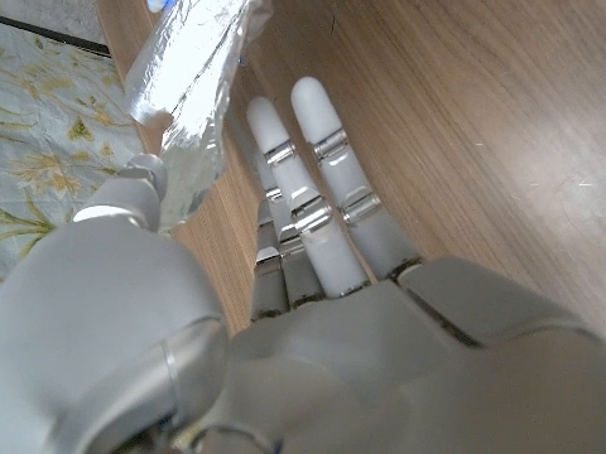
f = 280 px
Prompt: Please determine how far apart the point at <511, 236> and the point at <602, 192> are. Answer in centimeters.
Response: 6.5 cm.

Prompt: Please report the distance between the lens and the point at <498, 266>. Answer in centimeters.
Response: 29.3 cm.

Prompt: So how far away from us is the point at <35, 38> in this picture in centimeters?
Response: 56.7 cm.

Prompt: Find the distance between the point at <602, 192> and the camera. Answer in centimeters.
Response: 25.5 cm.

Prompt: Looking at this photo, is the point at <87, 173> or the point at <133, 25> farther from where the picture was taken?
Response: The point at <133, 25>.

Prompt: Would the point at <380, 69> be more than 14 cm from the camera in this shot? True or false?
Response: True.

Prompt: What's the range from the camera to the point at <511, 236> in centimeters?
Response: 28.6 cm.

Prompt: what is distance between the point at <35, 38> and the point at <133, 25>
Answer in centimeters.
Response: 21.0 cm.

